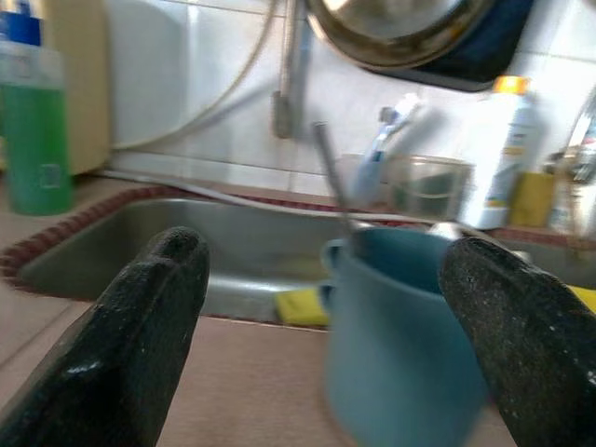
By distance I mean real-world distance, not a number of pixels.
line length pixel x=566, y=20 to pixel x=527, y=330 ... 742 millimeters.
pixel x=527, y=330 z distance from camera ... 67 millimeters.
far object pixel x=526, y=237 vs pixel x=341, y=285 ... Pixel x=526, y=237.
